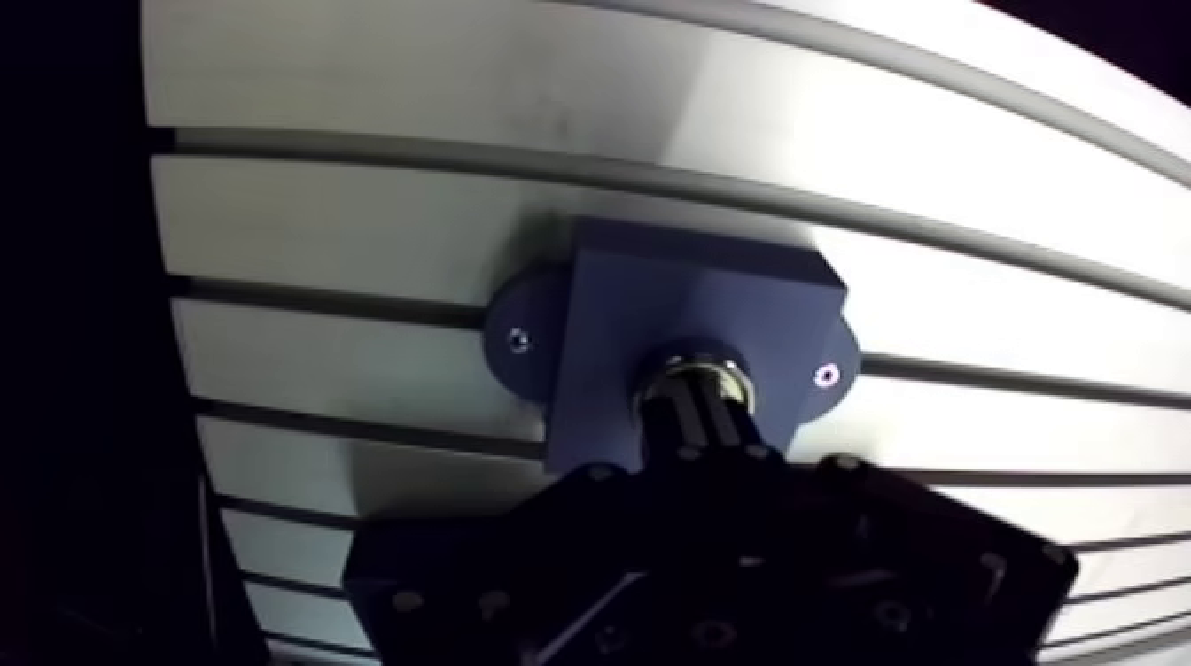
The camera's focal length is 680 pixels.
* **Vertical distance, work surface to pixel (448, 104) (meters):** 0.000
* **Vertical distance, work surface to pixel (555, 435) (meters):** 0.025
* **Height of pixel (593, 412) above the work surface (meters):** 0.026
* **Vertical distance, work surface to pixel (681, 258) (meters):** 0.021
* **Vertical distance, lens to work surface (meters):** 0.179
